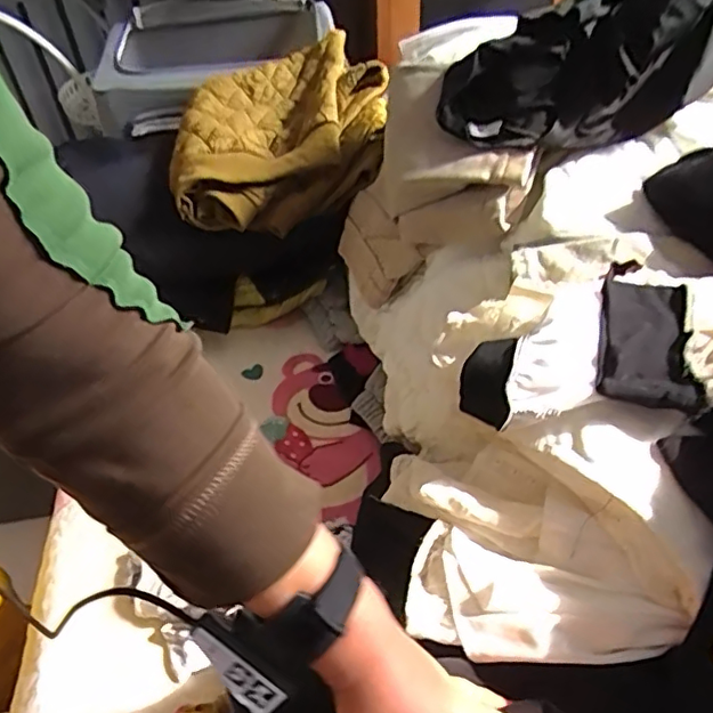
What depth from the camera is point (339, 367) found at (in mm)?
871

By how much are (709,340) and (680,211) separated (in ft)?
0.48

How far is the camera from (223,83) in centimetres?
96.8

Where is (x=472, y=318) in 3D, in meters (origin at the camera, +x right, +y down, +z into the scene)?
(0.100, -0.029, 0.577)

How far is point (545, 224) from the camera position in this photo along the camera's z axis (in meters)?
0.59

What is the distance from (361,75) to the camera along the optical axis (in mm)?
889

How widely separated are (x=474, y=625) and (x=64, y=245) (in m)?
0.35

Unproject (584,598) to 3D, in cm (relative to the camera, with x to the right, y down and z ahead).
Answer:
(15.7, 16.8, 42.8)

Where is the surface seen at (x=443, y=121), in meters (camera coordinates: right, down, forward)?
(0.082, -0.223, 0.679)

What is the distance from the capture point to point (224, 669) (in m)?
0.33

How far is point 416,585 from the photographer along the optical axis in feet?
1.54

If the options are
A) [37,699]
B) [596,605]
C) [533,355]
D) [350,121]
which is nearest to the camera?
[596,605]

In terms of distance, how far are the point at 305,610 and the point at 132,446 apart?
0.401 ft

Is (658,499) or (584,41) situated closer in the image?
(658,499)

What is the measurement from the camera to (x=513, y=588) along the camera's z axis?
44.1 centimetres

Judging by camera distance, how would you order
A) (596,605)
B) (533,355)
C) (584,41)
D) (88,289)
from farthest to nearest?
(584,41) → (533,355) → (596,605) → (88,289)

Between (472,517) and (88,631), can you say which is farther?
(88,631)

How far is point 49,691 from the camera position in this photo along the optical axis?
0.54 meters

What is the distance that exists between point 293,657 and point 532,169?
49.1cm

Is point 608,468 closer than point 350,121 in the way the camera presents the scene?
Yes

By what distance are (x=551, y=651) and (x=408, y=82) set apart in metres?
0.58

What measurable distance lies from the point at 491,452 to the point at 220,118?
608mm

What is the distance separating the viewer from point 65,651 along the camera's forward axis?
0.57m
